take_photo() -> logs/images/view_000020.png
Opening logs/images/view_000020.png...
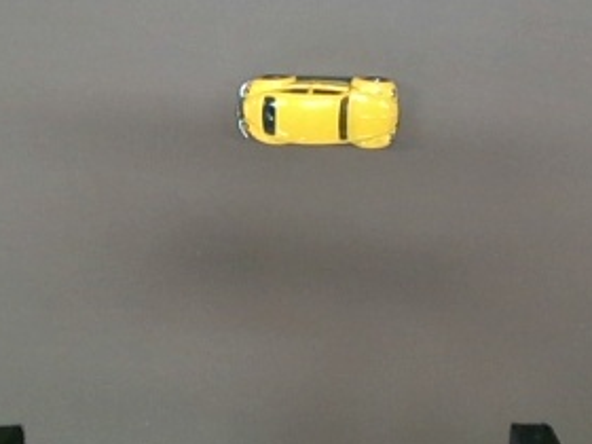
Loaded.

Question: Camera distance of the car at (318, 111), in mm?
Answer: 538 mm

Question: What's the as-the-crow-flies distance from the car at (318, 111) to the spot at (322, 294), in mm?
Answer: 150 mm

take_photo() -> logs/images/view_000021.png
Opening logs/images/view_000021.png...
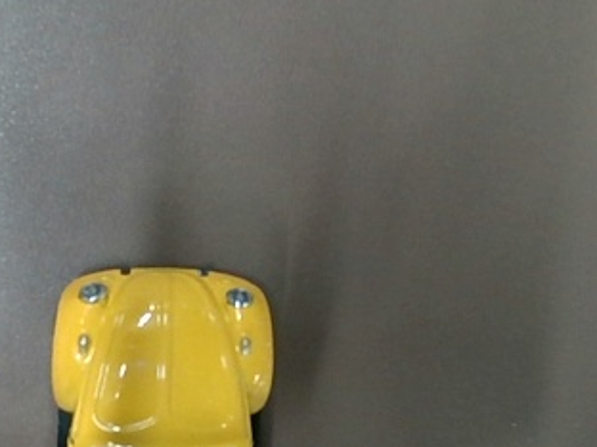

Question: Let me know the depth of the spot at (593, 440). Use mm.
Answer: 193 mm

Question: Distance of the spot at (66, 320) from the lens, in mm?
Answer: 149 mm

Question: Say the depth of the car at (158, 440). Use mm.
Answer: 140 mm

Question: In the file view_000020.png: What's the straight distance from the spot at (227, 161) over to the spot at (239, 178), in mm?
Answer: 15 mm

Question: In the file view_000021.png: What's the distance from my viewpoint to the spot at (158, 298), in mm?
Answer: 149 mm

